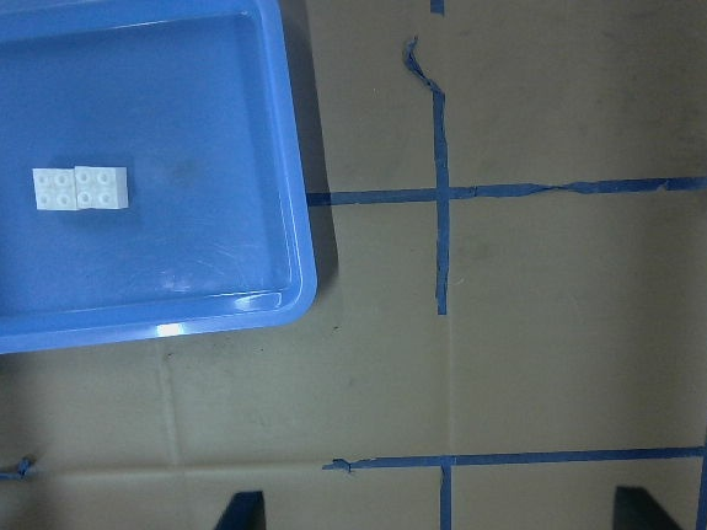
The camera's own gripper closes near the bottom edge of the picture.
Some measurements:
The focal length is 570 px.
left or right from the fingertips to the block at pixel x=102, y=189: left
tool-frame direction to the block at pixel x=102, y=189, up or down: up
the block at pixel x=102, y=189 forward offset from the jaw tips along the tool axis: 29.6 cm
